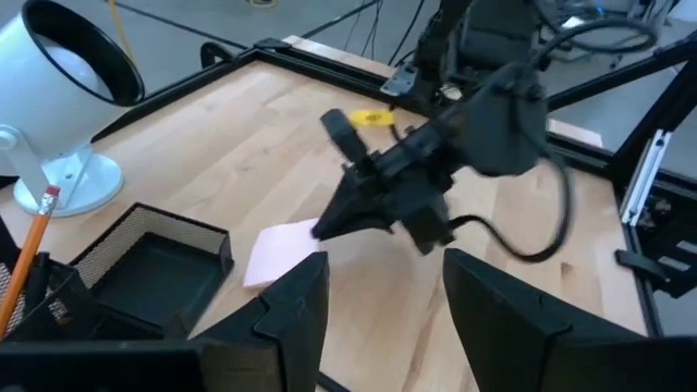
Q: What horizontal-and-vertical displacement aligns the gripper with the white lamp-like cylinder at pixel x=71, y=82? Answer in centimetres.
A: left by 24.5cm, up by 4.8cm
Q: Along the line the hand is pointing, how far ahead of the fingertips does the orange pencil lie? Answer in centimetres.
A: 11.1cm
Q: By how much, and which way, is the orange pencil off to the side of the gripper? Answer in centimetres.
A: left by 21.4cm
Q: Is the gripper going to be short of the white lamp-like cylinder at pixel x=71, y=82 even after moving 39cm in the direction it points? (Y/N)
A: N
